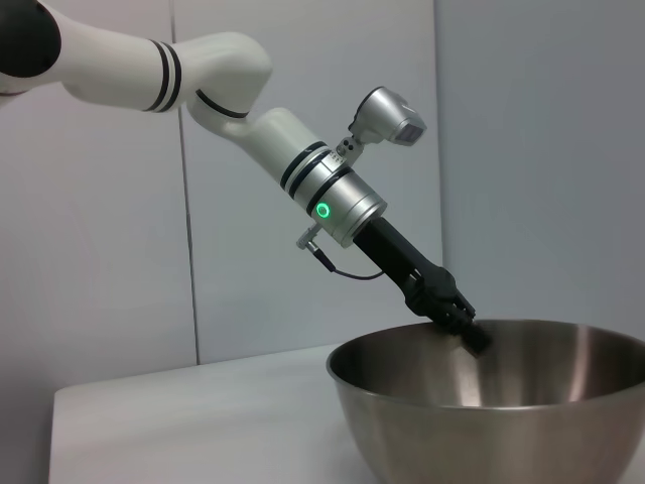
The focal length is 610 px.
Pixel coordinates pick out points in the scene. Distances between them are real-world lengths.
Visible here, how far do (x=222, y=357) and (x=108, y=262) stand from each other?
0.202 metres

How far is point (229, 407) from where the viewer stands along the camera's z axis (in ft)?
2.124

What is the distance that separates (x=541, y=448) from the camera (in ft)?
1.129

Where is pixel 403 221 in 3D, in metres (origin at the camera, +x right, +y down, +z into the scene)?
(0.118, -0.035, 0.968)

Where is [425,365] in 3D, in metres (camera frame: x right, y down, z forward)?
(0.085, 0.107, 0.537)

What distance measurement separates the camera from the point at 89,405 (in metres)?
0.680

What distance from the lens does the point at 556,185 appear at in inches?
30.44

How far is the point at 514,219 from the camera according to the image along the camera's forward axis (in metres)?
0.849

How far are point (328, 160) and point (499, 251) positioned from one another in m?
0.428

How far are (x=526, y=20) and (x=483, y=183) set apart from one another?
0.226 meters

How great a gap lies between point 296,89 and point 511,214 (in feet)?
1.152

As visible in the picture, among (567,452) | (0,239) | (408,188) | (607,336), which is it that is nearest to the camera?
(567,452)

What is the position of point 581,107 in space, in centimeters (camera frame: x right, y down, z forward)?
(29.8, -16.1, 72.9)

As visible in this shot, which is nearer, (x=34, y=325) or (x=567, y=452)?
(x=567, y=452)

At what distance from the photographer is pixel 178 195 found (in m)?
0.811

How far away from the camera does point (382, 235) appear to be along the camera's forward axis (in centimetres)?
53.6

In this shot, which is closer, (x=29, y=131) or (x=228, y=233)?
(x=29, y=131)

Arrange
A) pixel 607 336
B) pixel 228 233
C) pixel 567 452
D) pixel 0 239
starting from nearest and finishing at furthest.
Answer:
1. pixel 567 452
2. pixel 607 336
3. pixel 0 239
4. pixel 228 233

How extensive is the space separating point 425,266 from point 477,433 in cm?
20.3

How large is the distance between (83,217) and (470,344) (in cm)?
50.1

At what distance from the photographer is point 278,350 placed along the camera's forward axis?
88.9cm

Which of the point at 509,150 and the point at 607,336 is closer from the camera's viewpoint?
the point at 607,336

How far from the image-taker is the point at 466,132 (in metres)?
0.925
